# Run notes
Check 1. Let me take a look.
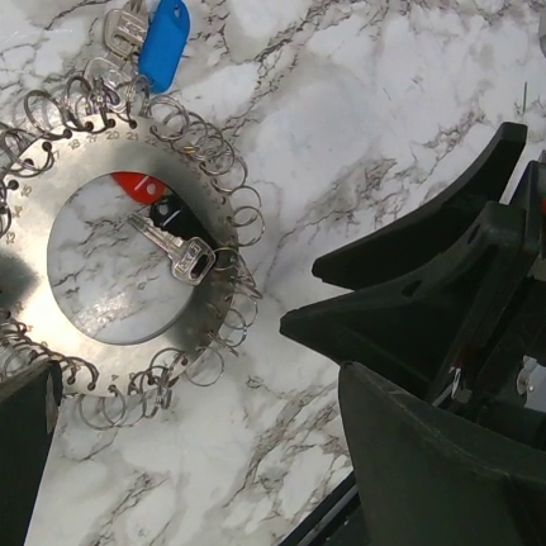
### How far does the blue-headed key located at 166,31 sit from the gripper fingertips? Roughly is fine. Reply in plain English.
7 inches.

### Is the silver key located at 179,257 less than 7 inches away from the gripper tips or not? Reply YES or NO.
YES.

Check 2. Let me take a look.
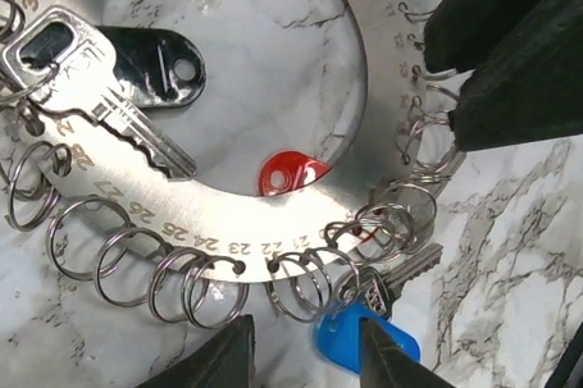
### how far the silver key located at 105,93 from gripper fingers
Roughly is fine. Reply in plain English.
About 3 inches.

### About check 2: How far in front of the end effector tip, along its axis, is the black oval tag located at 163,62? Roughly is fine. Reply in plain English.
Around 2 inches forward.

